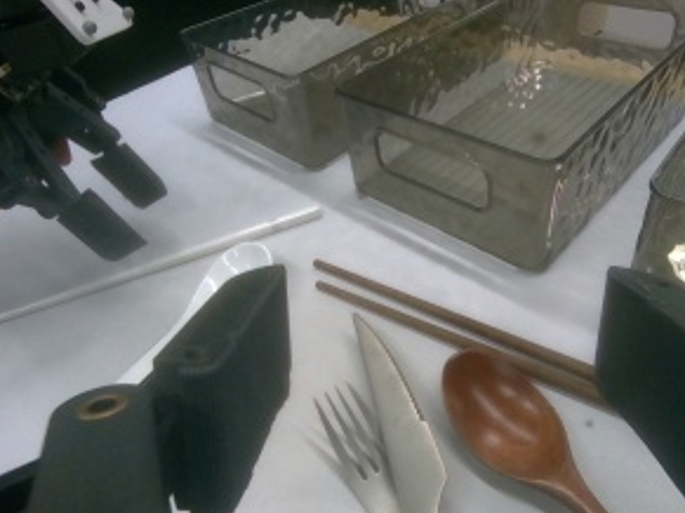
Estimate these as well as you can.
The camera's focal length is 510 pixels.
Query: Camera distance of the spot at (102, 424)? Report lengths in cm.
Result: I'd say 6.3 centimetres.
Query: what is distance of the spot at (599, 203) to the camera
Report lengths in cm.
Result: Roughly 30.0 centimetres.
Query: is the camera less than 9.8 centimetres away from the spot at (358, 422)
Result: no
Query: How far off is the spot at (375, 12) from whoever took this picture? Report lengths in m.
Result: That's 0.561 metres.
